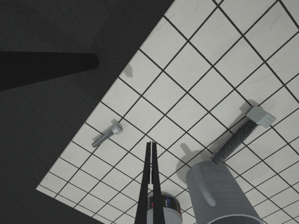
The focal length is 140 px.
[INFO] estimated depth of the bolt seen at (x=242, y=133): 21 centimeters
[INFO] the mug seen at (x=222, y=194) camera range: 20 centimeters
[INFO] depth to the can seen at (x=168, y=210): 27 centimeters
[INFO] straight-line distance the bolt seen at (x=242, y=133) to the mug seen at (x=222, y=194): 10 centimeters
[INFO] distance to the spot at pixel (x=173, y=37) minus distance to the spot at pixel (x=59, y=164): -9 centimeters
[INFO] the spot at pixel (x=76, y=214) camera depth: 140 centimeters
